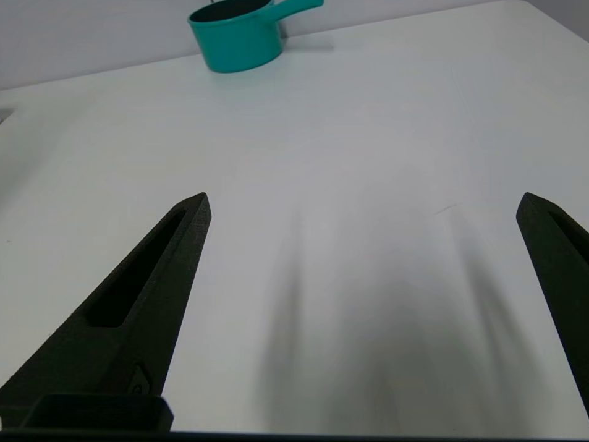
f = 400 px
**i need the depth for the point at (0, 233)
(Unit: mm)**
Roughly 336 millimetres from the viewpoint.

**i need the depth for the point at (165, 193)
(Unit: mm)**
Roughly 337 millimetres from the viewpoint.

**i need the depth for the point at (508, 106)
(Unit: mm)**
Roughly 340 millimetres from the viewpoint.

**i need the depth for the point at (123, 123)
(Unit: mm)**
Roughly 457 millimetres from the viewpoint.

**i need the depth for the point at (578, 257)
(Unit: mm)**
Roughly 94 millimetres from the viewpoint.

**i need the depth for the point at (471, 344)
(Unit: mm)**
Roughly 187 millimetres from the viewpoint.

